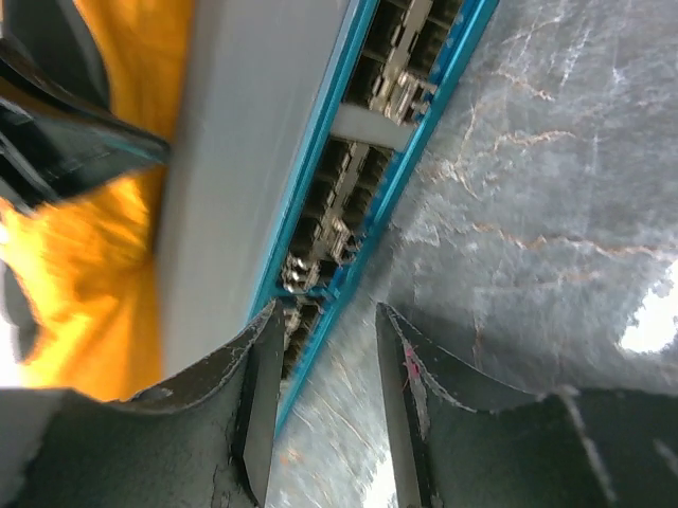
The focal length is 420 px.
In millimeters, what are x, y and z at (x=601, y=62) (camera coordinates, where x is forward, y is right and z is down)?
(91, 58, -43)

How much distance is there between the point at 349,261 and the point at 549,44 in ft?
0.301

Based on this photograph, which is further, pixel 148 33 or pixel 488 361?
pixel 148 33

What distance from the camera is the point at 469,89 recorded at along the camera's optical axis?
0.407 ft

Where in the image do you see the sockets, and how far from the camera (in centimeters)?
(350,202), 14.9 centimeters

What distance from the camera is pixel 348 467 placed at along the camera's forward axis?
17.0 centimetres

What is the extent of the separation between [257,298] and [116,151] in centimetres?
20.1

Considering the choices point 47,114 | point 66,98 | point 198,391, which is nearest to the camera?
point 198,391

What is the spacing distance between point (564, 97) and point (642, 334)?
0.056m

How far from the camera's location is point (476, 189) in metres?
0.120

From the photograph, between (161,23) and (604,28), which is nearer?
(604,28)

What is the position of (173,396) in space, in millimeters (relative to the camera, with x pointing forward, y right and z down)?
(71, -28, 24)

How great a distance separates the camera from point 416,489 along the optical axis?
0.252 ft

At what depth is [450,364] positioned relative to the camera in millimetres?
90

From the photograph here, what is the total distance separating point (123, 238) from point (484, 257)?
1.238 feet

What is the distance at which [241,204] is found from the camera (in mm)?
193

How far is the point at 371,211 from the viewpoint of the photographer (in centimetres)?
15.2

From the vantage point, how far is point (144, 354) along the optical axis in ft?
1.475
